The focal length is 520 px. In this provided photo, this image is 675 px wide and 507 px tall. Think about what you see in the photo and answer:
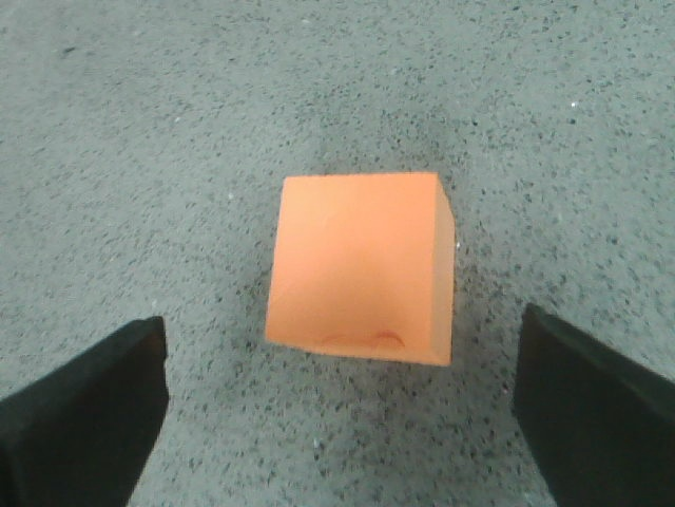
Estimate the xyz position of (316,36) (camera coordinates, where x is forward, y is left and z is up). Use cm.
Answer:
(29.0, 1.2, 10.8)

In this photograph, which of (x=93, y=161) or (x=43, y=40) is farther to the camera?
(x=43, y=40)

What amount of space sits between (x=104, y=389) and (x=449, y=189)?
0.187m

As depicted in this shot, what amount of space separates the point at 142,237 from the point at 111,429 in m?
0.220

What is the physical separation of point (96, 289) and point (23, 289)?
52 millimetres

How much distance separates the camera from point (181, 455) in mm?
244

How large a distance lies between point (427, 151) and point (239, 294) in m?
0.116

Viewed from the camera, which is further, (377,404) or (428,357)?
(377,404)

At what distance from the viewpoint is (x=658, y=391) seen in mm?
73

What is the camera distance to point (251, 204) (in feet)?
0.893

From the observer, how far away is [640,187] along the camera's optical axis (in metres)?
0.214

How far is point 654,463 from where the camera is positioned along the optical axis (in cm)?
6.8

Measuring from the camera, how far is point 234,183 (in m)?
0.279

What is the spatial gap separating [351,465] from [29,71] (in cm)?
33.5

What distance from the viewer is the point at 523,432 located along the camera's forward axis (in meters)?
0.103

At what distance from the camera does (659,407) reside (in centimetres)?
6.9

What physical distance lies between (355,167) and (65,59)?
0.229 metres

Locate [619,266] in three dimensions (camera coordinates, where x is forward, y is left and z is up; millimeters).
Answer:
(208, -112, -15)

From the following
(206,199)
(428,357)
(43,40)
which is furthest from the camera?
(43,40)

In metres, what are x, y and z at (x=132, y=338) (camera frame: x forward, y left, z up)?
(0.092, 0.037, -0.019)

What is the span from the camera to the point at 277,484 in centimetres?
22.6

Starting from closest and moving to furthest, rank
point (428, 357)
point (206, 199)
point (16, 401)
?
point (16, 401)
point (428, 357)
point (206, 199)
